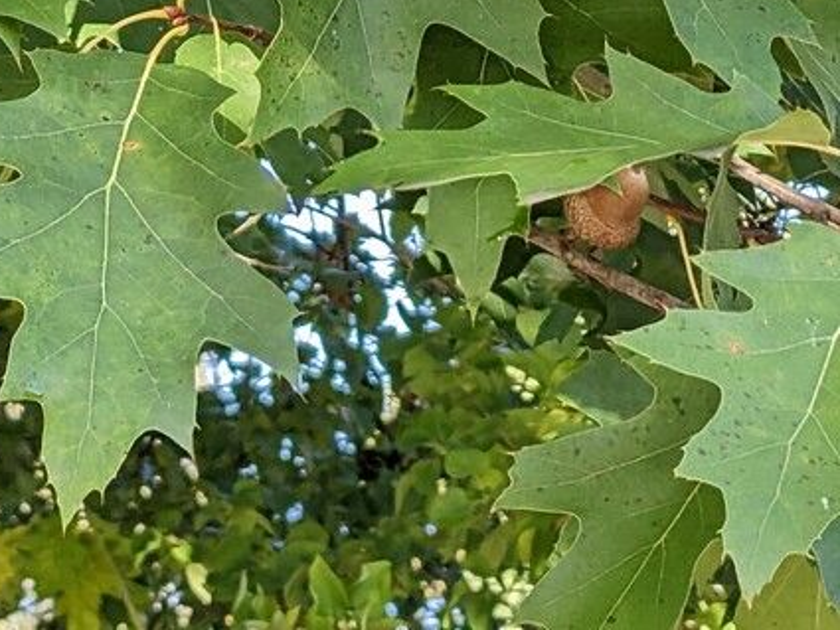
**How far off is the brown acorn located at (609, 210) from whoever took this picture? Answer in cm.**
~78.6 centimetres

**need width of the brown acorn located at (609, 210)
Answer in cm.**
~2.0 centimetres

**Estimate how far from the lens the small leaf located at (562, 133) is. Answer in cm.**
~69.5 centimetres

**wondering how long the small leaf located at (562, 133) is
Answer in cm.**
~11.9 centimetres

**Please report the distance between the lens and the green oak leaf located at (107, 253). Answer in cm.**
~72.1 centimetres

